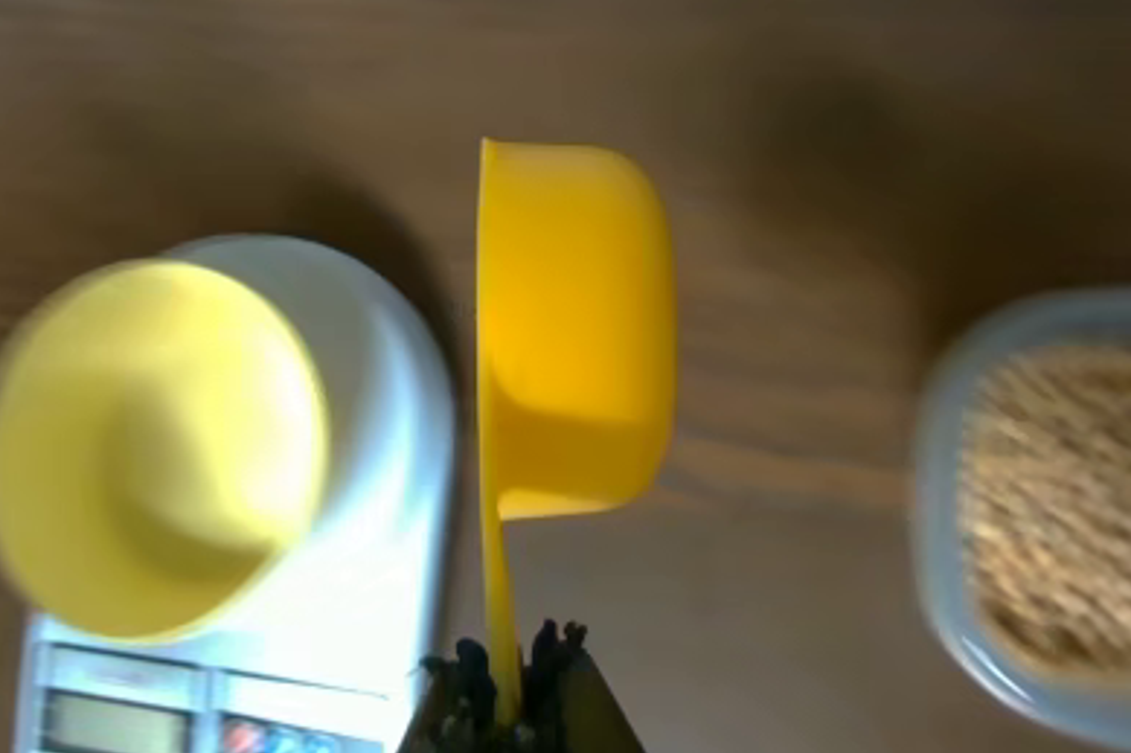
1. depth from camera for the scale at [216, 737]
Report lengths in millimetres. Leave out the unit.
338
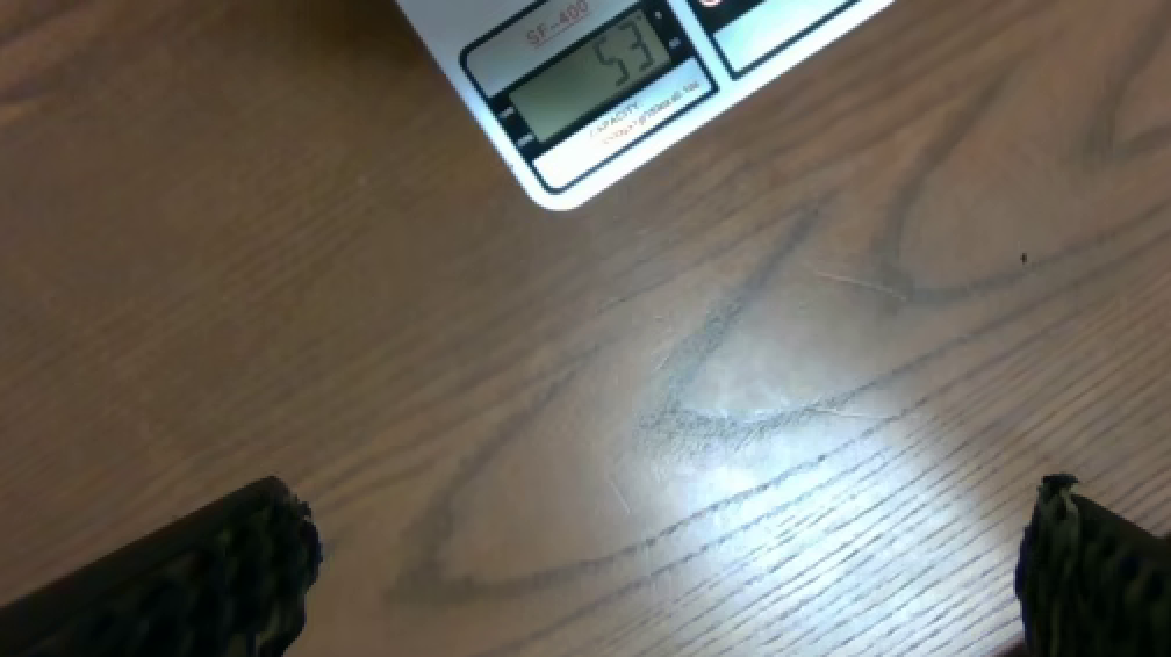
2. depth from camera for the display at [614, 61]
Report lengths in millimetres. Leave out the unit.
248
